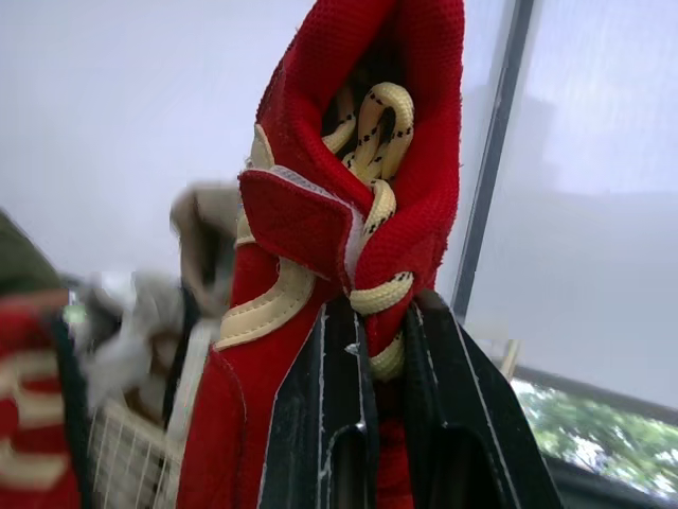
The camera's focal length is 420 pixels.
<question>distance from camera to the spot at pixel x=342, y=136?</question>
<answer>I'd say 95 millimetres.</answer>
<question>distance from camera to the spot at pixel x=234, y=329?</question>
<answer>I'd say 111 millimetres.</answer>
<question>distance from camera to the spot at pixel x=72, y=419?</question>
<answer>I'd say 223 millimetres.</answer>
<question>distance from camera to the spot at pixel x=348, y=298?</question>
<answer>I'd say 82 millimetres.</answer>
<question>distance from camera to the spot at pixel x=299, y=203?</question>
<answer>I'd say 89 millimetres.</answer>
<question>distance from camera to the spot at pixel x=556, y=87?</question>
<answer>I'd say 761 millimetres.</answer>
